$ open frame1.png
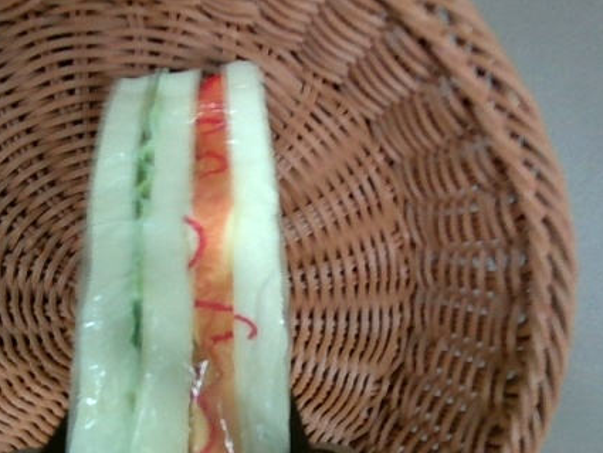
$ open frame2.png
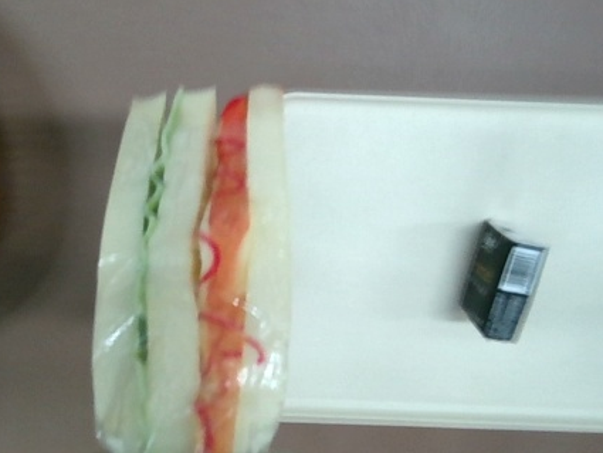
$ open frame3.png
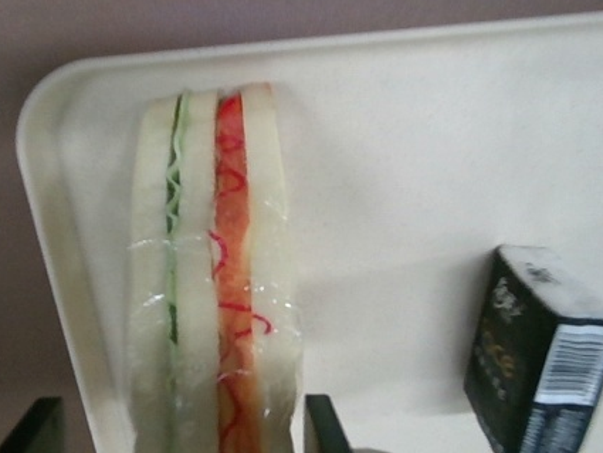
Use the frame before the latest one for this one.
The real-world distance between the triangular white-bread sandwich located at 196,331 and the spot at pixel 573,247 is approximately 39 centimetres.
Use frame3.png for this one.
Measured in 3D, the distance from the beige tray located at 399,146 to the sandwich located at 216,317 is 11 centimetres.
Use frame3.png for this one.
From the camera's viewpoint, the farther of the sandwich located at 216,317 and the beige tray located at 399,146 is the beige tray.
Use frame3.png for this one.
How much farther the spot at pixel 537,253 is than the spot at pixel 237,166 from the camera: 6 centimetres.
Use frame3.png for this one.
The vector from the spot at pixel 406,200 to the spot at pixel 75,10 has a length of 14 centimetres.
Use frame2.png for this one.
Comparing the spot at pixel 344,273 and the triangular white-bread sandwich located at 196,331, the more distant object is the spot at pixel 344,273.
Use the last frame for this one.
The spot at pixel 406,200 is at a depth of 22 centimetres.
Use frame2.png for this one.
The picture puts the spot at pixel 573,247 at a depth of 44 centimetres.
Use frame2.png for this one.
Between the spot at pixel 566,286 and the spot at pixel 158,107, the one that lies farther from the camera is the spot at pixel 566,286.
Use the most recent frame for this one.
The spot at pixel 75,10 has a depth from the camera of 19 centimetres.
